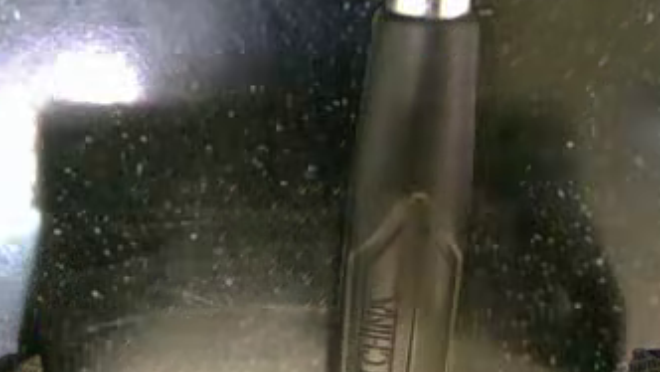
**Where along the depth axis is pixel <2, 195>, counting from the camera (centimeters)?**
Approximately 8.8 cm

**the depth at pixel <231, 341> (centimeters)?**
Approximately 9.6 cm

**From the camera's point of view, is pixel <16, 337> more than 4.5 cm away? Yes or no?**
Yes

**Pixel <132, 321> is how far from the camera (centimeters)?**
Approximately 9.4 cm

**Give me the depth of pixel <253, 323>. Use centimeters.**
Approximately 9.5 cm

